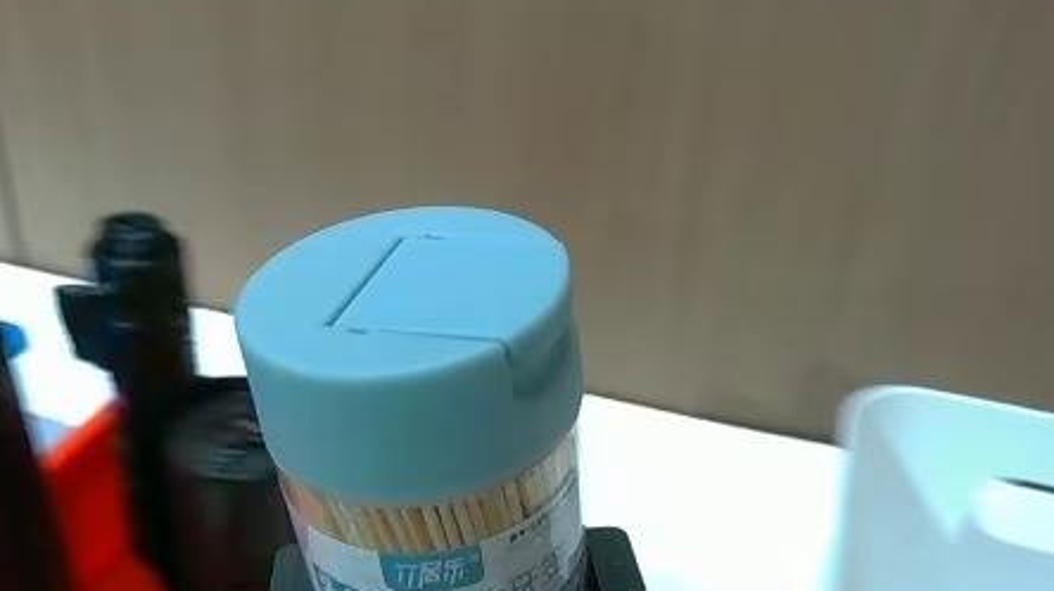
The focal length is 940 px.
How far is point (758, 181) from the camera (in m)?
0.463
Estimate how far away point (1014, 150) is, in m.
0.414
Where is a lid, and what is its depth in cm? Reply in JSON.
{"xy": [407, 335], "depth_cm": 11.2}
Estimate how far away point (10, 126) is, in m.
0.633
